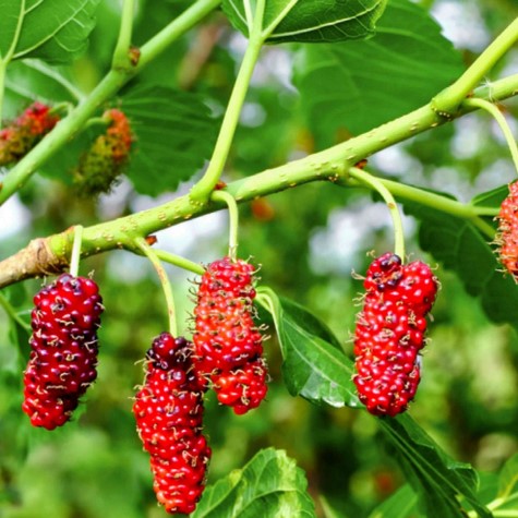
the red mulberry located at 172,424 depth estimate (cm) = 25.2
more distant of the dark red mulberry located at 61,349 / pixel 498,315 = pixel 498,315
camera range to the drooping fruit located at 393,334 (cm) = 24.5
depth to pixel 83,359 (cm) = 25.1
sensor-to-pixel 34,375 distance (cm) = 25.4
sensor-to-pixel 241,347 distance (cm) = 24.7
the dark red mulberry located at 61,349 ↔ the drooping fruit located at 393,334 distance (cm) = 5.8
